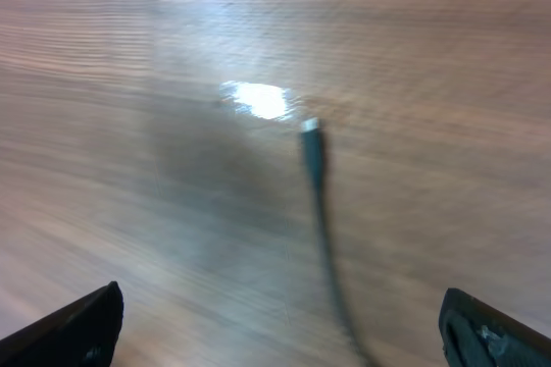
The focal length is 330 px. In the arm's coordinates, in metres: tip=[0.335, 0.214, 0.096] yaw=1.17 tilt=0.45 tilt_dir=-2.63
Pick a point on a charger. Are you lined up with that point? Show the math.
Charger: pixel (314, 194)
Going straight down, the gripper lands at: (348, 214)
Error right in the picture ≈ -0.021 m
Error up in the picture ≈ 0.011 m
Picture right, in the arm's axes = (cos(yaw), sin(yaw)) = (cos(1.17), sin(1.17)) = (0.390, 0.921)
Picture up, in the arm's axes = (-sin(yaw), cos(yaw)) = (-0.921, 0.390)
Move = error right × picture right + error up × picture up = -0.021 × (0.390, 0.921) + 0.011 × (-0.921, 0.390) = (-0.018, -0.015) m
Goal = tip + move = (0.335, 0.214) + (-0.018, -0.015) = (0.317, 0.199) m
Distance to move = √((-0.018)² + (-0.015)²) = 0.023 m
Lined up (within 0.02 m)? 0.023 ≥ 0.02, so no
